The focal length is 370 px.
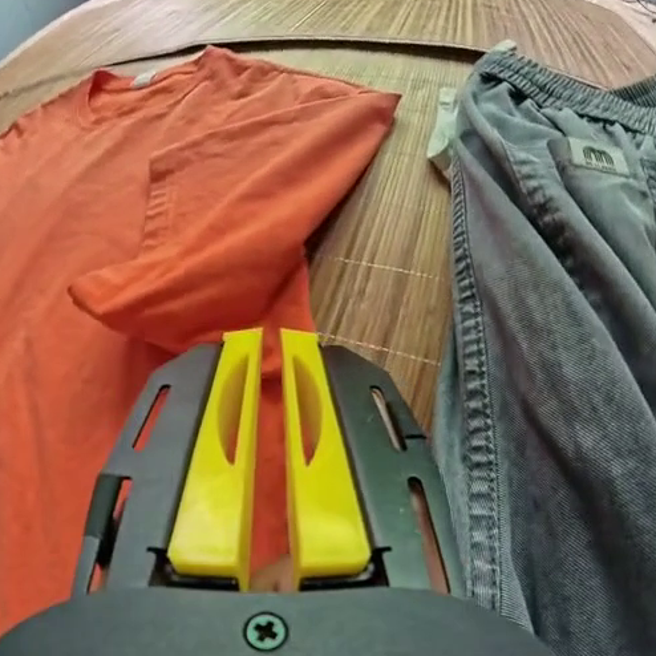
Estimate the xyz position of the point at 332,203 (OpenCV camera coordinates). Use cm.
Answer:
(0.4, -8.1, 23.6)

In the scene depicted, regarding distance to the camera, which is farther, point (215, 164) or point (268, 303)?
point (215, 164)

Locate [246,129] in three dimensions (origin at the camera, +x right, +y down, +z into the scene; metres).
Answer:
(-0.064, -0.168, 0.283)

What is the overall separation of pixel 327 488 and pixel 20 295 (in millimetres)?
298

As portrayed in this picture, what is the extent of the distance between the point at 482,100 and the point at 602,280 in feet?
0.576

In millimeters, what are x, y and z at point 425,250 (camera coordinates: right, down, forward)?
(62, -49, 230)

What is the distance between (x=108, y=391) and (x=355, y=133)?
0.832ft

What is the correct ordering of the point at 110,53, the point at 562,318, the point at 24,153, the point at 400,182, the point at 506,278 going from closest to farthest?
the point at 562,318
the point at 506,278
the point at 400,182
the point at 24,153
the point at 110,53

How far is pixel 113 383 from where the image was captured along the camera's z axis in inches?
7.68

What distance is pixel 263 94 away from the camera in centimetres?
31.6

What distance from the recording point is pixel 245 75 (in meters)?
0.336

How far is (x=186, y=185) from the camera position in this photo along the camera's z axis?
264mm

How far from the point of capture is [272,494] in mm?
164

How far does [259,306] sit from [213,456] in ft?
0.448

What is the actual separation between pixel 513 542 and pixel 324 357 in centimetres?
9.9

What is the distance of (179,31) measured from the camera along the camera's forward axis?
0.456m

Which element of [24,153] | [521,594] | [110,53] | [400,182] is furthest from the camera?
[110,53]

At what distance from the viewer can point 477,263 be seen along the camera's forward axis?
17.8 cm

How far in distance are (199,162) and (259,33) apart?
285 mm

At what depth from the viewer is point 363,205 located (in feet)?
0.827

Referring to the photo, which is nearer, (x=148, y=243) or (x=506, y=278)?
(x=506, y=278)

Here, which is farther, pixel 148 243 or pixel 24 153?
pixel 24 153

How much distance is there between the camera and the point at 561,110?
0.666 feet
